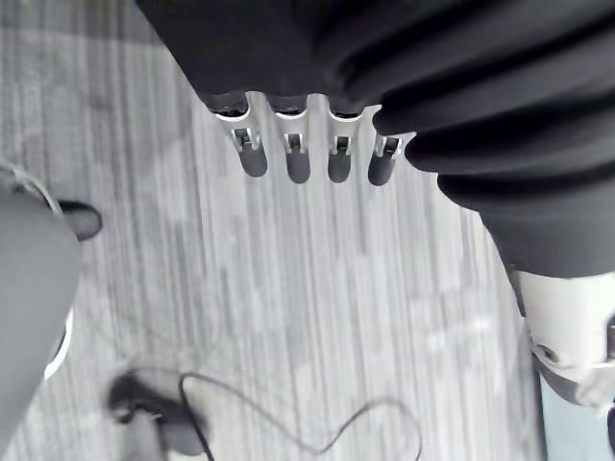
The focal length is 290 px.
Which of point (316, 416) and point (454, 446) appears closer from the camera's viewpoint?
point (316, 416)

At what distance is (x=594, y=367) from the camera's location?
0.206 meters

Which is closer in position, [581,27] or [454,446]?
[581,27]

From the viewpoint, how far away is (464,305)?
83.9 cm

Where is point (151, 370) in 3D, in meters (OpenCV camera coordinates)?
(-0.295, 0.233, 0.521)

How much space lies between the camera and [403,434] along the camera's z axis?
732 mm

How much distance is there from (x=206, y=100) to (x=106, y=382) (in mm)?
584

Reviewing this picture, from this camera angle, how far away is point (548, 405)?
0.895 m

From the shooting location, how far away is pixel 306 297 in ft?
2.118

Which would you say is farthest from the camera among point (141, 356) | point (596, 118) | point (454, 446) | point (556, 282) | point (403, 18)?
point (454, 446)

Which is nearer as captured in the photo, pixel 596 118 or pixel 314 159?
pixel 596 118

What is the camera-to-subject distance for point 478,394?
0.842m

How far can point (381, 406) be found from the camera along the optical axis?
70.8 cm

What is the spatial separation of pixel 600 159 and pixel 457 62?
79 mm

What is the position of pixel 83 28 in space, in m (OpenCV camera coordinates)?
(-0.408, -0.372, 0.502)

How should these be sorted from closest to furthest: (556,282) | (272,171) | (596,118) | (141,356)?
(596,118) → (556,282) → (141,356) → (272,171)

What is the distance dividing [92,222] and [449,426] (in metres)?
0.966

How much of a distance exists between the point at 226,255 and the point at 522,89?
1.856 ft

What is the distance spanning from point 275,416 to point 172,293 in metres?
0.329

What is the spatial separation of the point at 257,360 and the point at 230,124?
54.5 centimetres

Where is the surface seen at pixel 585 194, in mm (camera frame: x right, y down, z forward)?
(91, -16, 98)

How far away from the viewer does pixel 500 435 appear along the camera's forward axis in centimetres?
87.5

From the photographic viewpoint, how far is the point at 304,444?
0.626 meters
